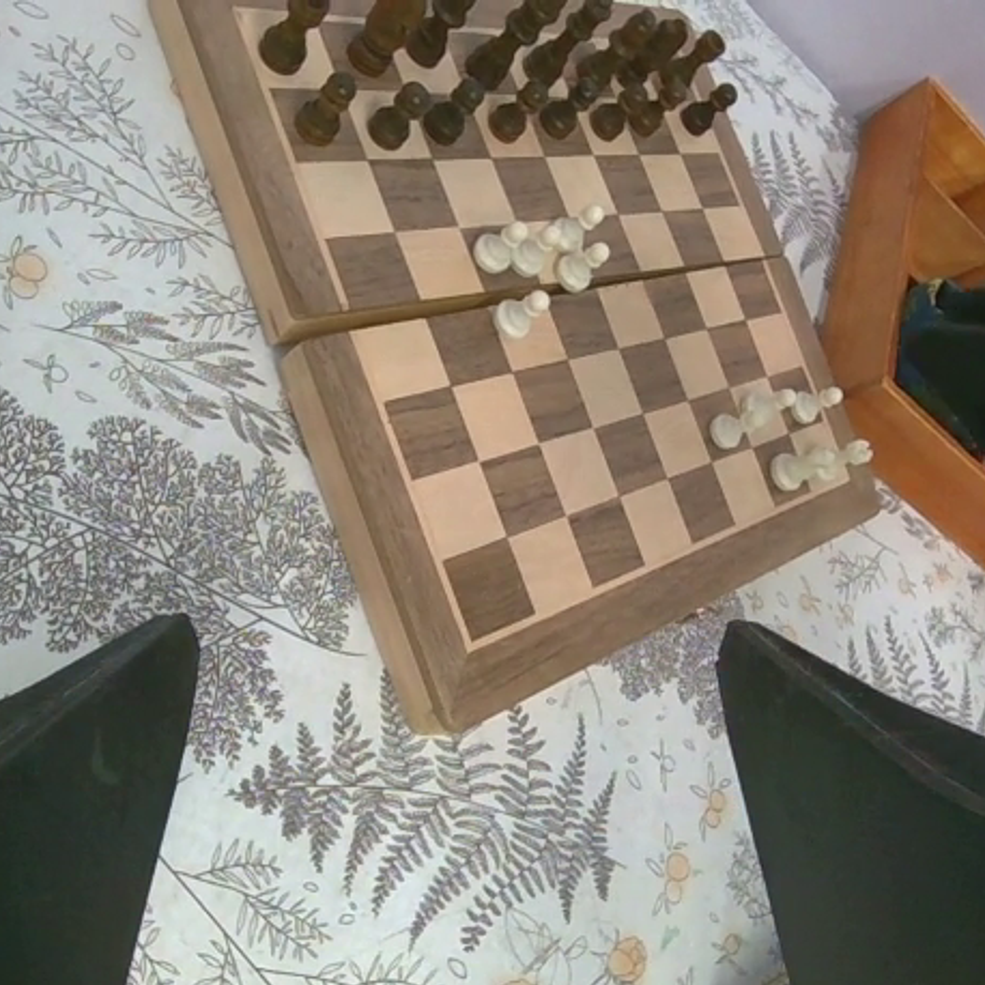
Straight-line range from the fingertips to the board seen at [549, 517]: 8.3 inches.
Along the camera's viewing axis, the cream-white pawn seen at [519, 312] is 14.3 inches out.
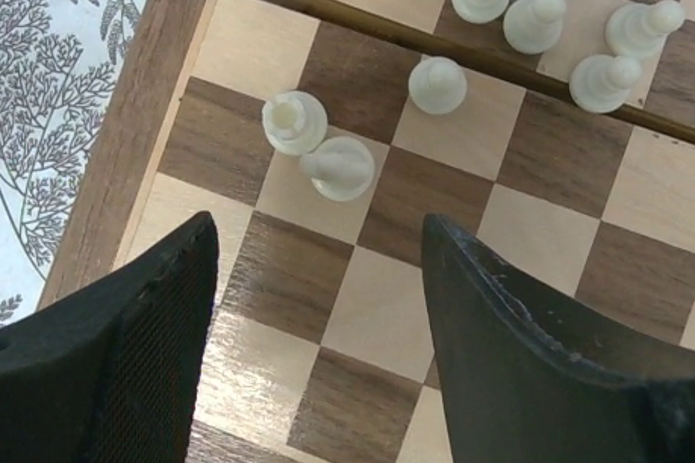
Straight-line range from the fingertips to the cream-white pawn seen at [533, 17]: 3.1 inches.
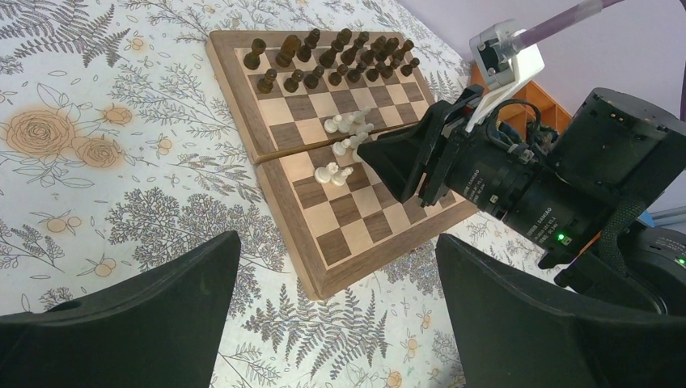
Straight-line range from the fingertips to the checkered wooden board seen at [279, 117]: 9.6 inches.
